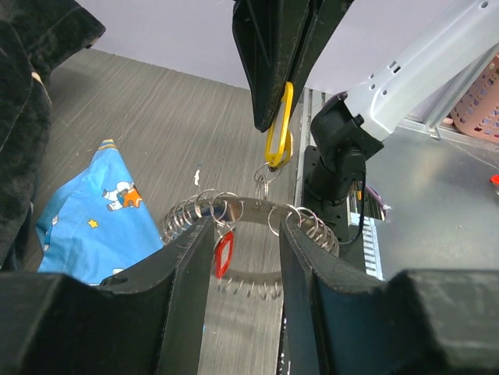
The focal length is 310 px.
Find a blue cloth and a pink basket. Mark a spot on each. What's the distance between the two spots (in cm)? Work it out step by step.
Blue cloth: at (96, 228), depth ~ 34.6 cm
Pink basket: at (475, 115), depth ~ 65.7 cm
Difference across the image ~ 69.7 cm
Depth difference = 65.7 - 34.6 = 31.1 cm
Straight-line distance = sqrt(difference across the image**2 + depth difference**2) = sqrt(69.7**2 + 31.1**2) = 76.3 cm
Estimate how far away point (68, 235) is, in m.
0.325
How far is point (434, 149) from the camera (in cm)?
63.1
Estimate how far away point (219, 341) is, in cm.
32.0
